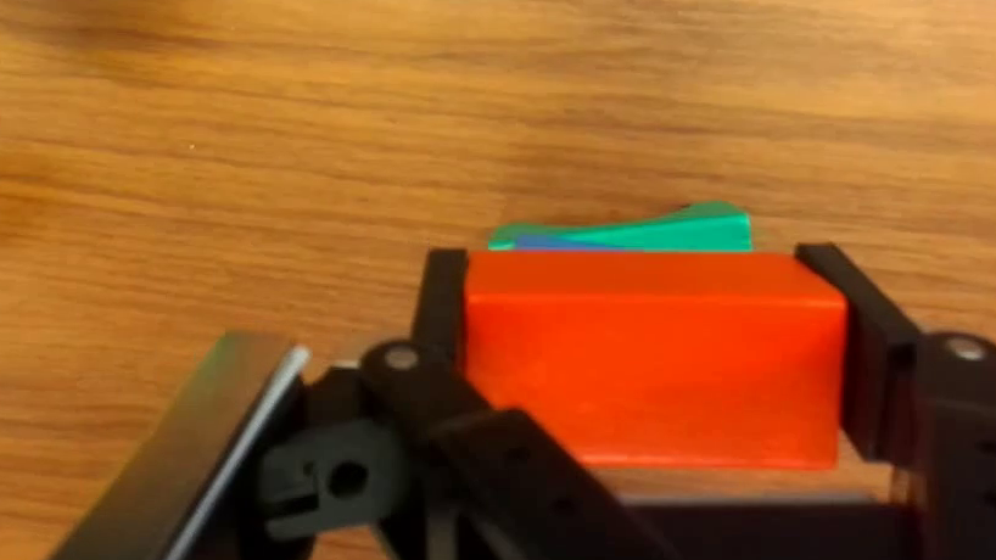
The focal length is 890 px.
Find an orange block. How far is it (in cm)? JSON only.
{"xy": [664, 352], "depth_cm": 14.0}
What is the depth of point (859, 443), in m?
0.14
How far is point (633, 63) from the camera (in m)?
0.23
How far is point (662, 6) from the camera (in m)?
0.23
